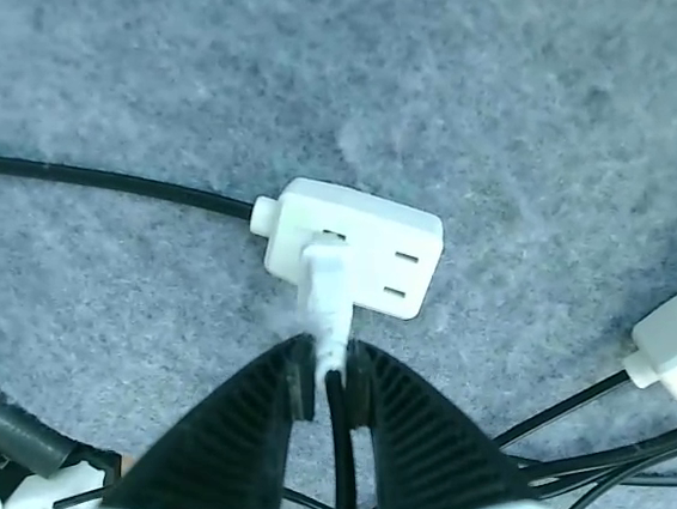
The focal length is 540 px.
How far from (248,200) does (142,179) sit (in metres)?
0.030

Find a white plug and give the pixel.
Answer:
(323, 291)

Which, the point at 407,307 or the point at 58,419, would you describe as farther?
the point at 58,419

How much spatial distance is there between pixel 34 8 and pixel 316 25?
0.071 meters

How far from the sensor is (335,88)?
14.7 cm

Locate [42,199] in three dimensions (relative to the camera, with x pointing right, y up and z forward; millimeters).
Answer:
(-84, 16, 160)

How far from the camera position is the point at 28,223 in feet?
0.535

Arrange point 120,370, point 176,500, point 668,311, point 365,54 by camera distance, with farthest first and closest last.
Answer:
point 120,370 > point 668,311 > point 365,54 > point 176,500

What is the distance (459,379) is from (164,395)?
10.2 centimetres

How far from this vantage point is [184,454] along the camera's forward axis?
0.300ft

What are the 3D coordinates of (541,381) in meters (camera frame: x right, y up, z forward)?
(0.071, -0.044, 0.184)

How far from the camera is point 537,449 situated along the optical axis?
196 millimetres

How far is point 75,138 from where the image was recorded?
6.12 inches

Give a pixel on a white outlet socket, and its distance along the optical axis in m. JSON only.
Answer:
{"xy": [367, 249], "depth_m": 0.152}

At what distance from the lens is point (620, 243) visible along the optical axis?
0.533ft

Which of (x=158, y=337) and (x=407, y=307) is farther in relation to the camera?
(x=158, y=337)

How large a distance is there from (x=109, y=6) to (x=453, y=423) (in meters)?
0.130

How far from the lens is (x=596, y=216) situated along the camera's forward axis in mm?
159

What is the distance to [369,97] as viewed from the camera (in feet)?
0.485
